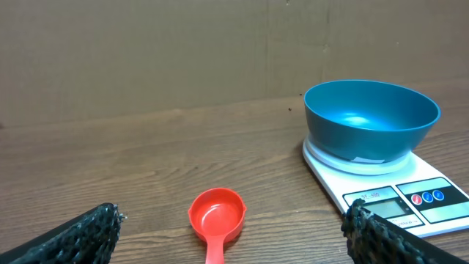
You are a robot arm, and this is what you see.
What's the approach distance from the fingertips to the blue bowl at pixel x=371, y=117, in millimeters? ~293mm
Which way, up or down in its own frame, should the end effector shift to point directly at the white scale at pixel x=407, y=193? down
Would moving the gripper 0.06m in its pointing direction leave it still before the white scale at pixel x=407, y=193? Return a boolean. true
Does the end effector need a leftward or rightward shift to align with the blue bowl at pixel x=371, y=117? right
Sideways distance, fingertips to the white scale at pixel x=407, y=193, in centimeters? right: 21.2cm
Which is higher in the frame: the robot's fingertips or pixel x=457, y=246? the robot's fingertips
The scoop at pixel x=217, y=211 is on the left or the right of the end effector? left
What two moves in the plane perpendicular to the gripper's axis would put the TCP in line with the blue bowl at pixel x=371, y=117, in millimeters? right: 226mm; down: 78mm
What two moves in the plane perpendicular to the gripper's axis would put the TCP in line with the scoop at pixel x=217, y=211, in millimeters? left: 22mm; down: 146mm
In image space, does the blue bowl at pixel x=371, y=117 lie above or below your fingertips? above
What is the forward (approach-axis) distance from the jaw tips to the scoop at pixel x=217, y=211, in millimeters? ~152mm
